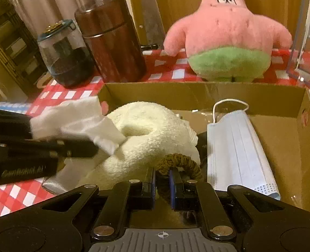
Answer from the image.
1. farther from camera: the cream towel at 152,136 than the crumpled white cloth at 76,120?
Yes
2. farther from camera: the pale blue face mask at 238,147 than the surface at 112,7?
No
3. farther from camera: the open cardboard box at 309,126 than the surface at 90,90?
No
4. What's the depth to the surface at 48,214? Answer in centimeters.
6.6cm, roughly.
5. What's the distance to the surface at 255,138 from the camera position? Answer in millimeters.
Depth: 205mm.
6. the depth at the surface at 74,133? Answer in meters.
0.169m or so.
